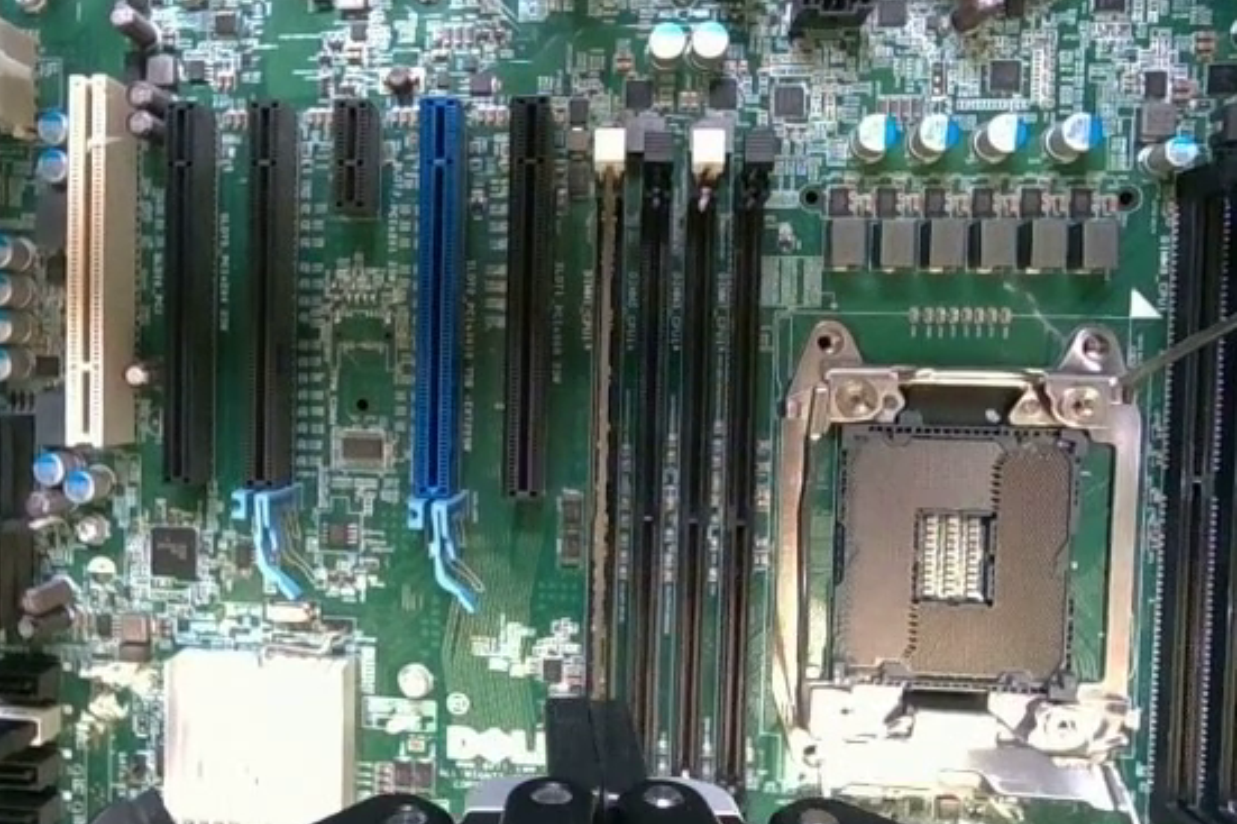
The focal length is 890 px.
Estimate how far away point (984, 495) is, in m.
0.19
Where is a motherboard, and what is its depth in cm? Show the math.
Position in the image: (640, 304)
Opposite edges: (5, 381), (1215, 381)
Size in pixels = 1215 - 5 = 1210 px
Physical size ≈ 27.9 cm
Distance from the camera = focal length · physical size / size in pixels = 890 · 27.9 / 1210 = 20.5 cm
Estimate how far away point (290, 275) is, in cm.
21.0
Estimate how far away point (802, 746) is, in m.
0.20
